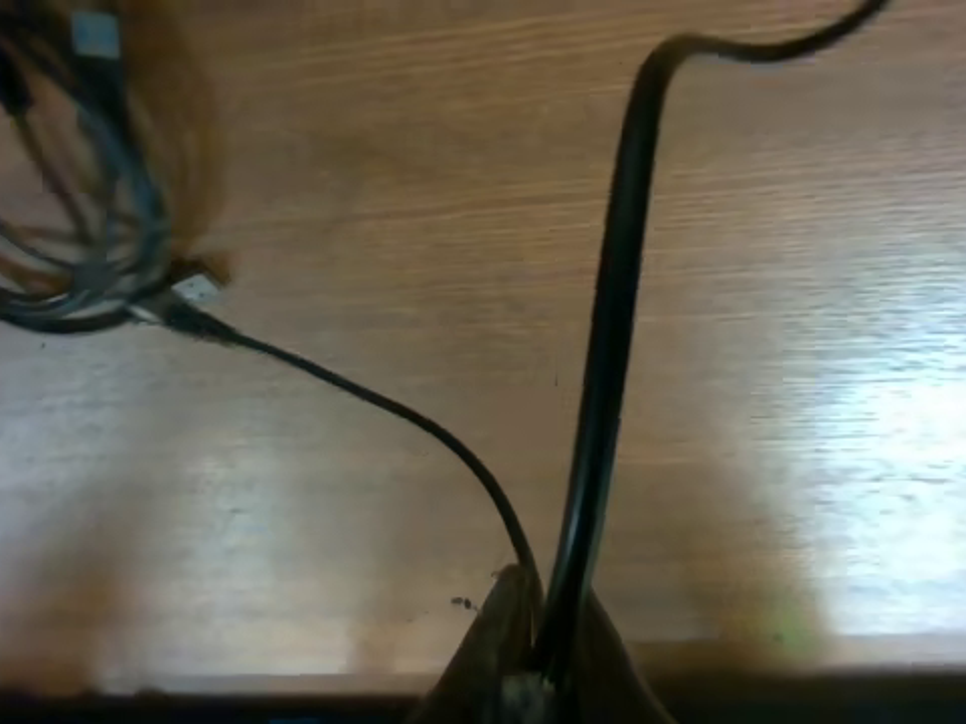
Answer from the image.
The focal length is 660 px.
offset from gripper axis to the coil located at 55,222:
Left by 7.3 in and up by 0.7 in
the coil located at 55,222 ahead of fingertips along the tool axis:
6.6 in
